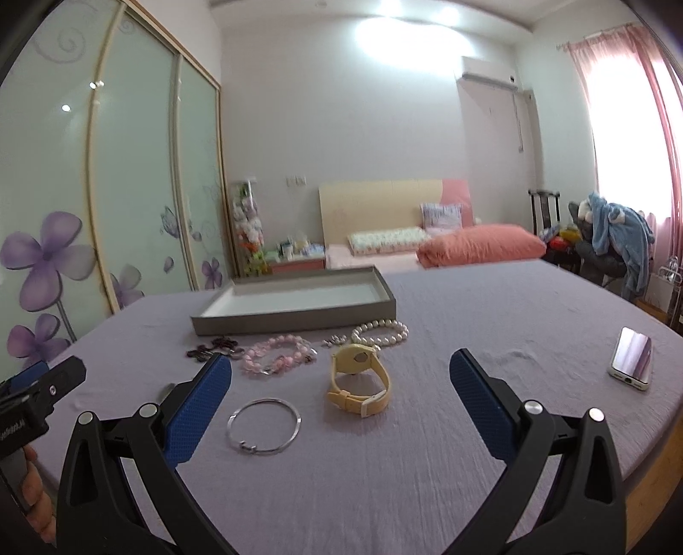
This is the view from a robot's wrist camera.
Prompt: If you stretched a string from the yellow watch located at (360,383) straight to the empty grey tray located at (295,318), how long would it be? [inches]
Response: 5.9 inches

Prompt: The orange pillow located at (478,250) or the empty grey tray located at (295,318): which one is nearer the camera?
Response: the empty grey tray

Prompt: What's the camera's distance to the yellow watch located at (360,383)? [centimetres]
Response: 25.9 centimetres

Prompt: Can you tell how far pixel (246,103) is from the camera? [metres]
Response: 2.018 metres

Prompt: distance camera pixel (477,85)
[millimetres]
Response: 2046 millimetres

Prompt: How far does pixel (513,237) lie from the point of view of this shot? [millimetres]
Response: 1244 millimetres

